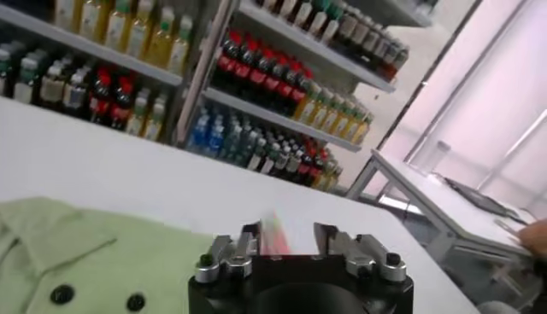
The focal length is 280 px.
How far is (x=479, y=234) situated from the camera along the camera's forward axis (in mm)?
950

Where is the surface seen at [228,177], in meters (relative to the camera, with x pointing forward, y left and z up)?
(0.501, 0.080, -0.027)

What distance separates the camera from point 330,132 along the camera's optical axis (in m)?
1.447

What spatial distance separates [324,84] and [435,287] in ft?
3.677

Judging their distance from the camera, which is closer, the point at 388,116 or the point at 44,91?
the point at 44,91

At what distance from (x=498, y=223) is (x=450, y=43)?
0.836m

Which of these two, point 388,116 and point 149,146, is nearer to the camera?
point 149,146

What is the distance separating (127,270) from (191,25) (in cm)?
100.0

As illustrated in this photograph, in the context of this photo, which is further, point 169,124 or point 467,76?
point 467,76

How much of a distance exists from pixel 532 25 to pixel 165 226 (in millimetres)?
3032

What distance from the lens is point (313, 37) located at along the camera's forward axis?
3.980 ft

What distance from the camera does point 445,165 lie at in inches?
107.98

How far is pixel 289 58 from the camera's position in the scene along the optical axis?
134.2 cm

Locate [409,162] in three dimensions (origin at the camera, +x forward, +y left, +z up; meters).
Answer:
(2.568, -1.246, -0.008)

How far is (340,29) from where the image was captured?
1.236 m

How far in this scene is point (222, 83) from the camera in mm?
1184

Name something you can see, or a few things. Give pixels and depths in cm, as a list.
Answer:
- shirt (102, 260): 26.4 cm

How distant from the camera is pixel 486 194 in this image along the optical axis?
317.3 cm
